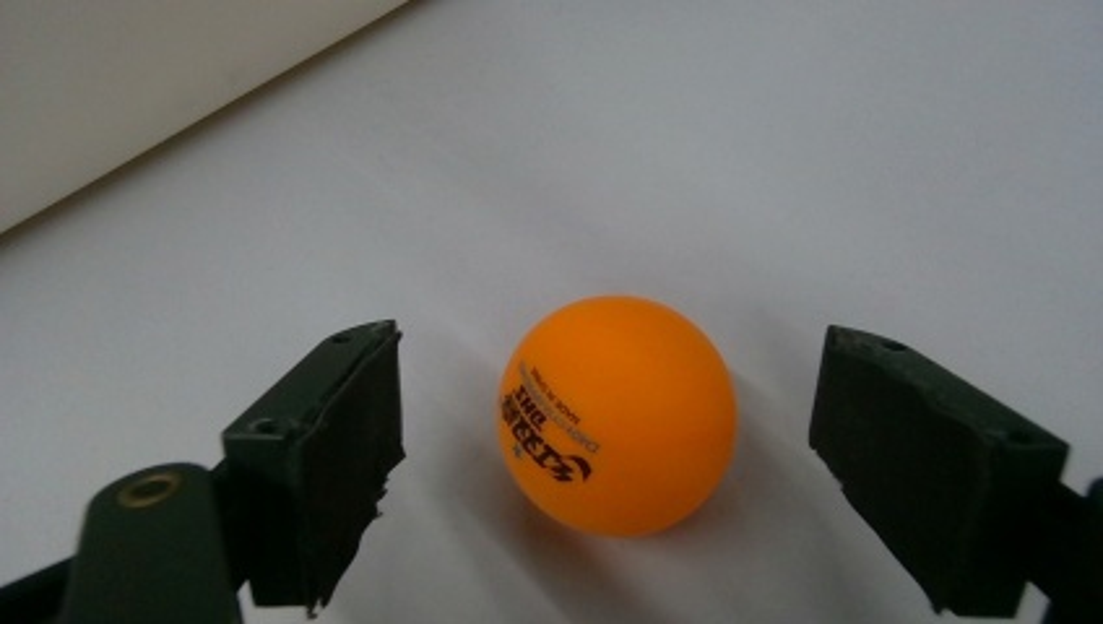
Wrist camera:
Q: How wide should I open the fingers to get around the orange ball at (617,391)?
A: I'd estimate 1.5 in.
Q: how far away is the orange ball at (617,391) from the camera in this shot
A: I'd say 3.2 in.
